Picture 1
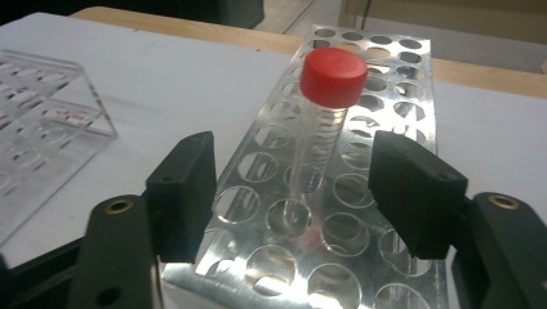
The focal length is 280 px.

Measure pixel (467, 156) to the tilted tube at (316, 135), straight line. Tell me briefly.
About 21.1 centimeters.

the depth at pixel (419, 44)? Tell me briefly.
Around 23.2 centimeters.

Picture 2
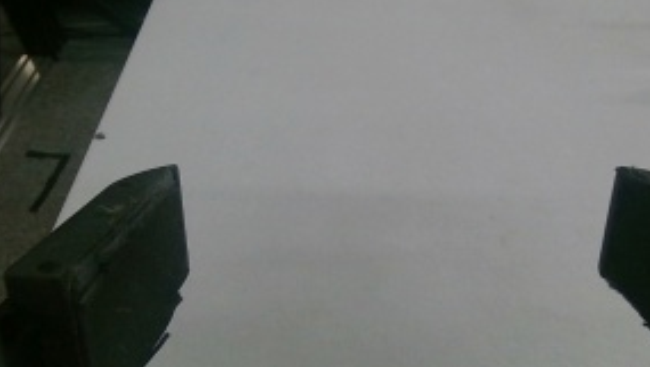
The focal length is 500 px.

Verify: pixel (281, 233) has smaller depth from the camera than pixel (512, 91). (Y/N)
Y

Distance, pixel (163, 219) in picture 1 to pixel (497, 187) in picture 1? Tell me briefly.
Roughly 25.7 centimeters in a straight line.

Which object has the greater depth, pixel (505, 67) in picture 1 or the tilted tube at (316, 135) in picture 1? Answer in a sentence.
It's pixel (505, 67) in picture 1.

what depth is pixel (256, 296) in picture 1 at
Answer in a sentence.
The camera is 9.8 centimeters from pixel (256, 296) in picture 1.

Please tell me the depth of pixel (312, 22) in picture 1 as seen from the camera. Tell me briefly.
About 220.4 centimeters.

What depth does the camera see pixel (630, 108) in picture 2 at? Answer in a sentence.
I'd say 21.8 centimeters.

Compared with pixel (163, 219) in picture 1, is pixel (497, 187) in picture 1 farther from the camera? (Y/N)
Y

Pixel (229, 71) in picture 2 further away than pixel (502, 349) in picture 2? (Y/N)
Y

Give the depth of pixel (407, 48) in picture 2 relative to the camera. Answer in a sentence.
It's roughly 24.4 centimeters from the lens.

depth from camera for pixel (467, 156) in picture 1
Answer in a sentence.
The depth is 24.6 centimeters.

